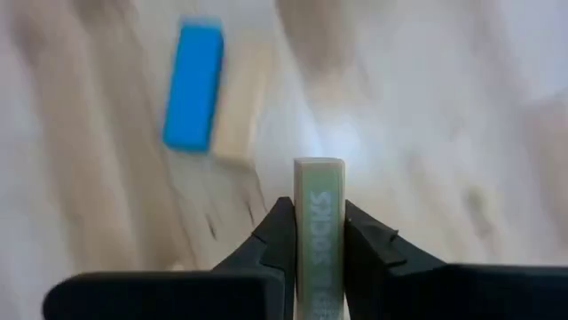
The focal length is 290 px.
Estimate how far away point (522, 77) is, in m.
0.189
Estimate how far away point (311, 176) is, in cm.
8.7
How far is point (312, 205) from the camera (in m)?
0.087
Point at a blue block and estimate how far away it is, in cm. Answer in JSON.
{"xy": [193, 84], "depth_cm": 18.4}
